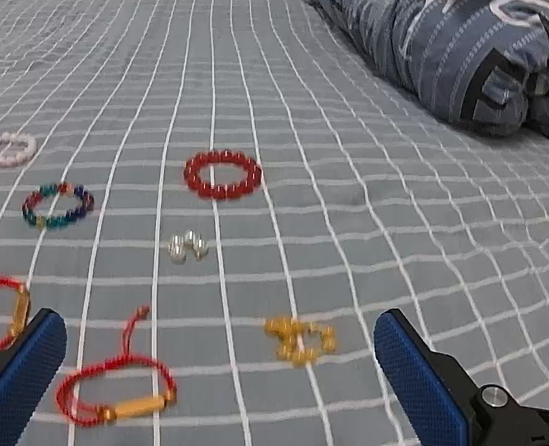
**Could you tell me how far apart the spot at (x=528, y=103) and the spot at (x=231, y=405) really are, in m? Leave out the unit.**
0.658

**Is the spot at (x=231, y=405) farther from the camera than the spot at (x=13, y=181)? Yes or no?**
No

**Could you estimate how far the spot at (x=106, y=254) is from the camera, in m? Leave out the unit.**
0.273

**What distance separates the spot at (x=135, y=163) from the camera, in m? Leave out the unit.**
0.364

